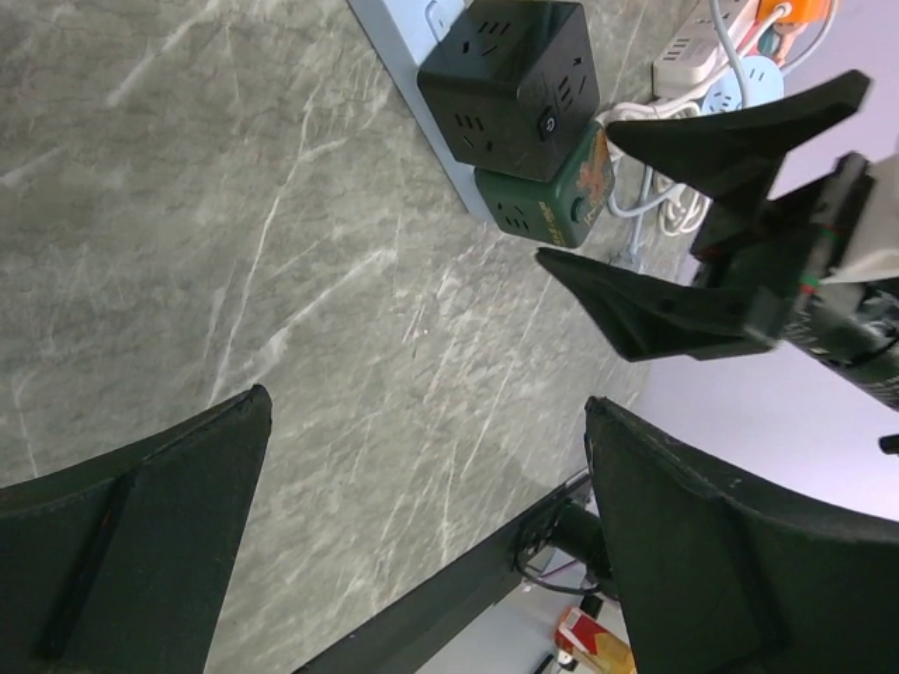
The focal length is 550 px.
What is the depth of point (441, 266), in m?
0.37
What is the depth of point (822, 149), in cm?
73.3
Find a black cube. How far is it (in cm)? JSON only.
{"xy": [510, 90], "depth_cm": 23.2}
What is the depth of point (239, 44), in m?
0.22
